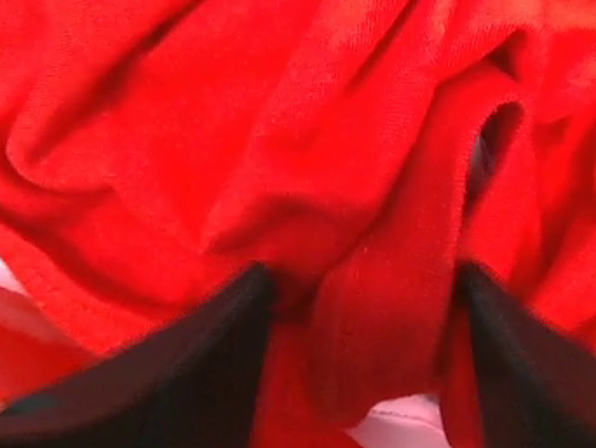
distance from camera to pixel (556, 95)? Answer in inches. Estimated at 4.7 in.
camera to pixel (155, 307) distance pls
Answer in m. It's about 0.160 m away.
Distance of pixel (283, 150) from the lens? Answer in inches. Maybe 4.9 in.
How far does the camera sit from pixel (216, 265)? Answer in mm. Maybe 152 mm.
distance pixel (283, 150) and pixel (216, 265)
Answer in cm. My estimate is 3.9 cm.
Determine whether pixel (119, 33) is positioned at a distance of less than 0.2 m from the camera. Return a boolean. True
